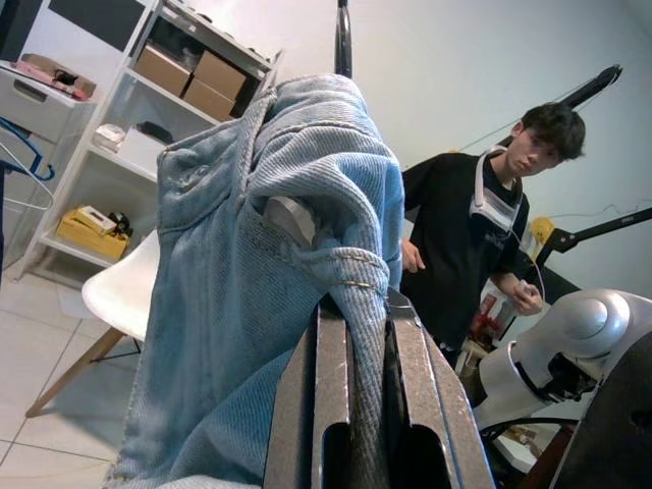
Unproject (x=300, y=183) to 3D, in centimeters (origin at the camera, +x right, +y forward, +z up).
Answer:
(-0.7, 10.7, 1.5)

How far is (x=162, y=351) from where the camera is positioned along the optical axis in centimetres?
17.2

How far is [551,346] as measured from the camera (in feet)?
1.163

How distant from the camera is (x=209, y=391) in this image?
0.479 feet

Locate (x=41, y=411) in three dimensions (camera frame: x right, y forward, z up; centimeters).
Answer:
(-76.1, 109.1, -44.5)

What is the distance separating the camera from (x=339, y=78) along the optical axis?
0.570 ft

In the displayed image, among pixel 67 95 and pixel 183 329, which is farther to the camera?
pixel 67 95

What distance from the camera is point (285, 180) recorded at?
0.362 feet

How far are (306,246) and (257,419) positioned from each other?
4.4cm

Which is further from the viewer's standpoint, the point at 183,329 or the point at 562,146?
the point at 562,146

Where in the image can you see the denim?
[255,307]

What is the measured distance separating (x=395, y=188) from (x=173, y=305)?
10.2 centimetres

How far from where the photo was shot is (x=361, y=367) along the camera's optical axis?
76 mm

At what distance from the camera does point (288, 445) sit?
63 mm

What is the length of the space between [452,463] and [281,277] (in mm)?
66

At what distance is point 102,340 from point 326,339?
122.9 cm

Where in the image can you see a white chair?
(121, 296)

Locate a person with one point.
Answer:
(488, 233)

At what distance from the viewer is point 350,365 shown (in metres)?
0.073

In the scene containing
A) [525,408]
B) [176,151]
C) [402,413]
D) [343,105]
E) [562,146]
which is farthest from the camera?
[562,146]
